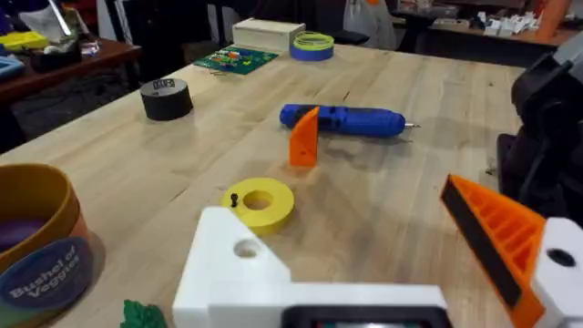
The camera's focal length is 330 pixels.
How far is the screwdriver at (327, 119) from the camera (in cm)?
55.6
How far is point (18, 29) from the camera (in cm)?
147.4
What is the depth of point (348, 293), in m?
0.101
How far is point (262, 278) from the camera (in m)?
0.121
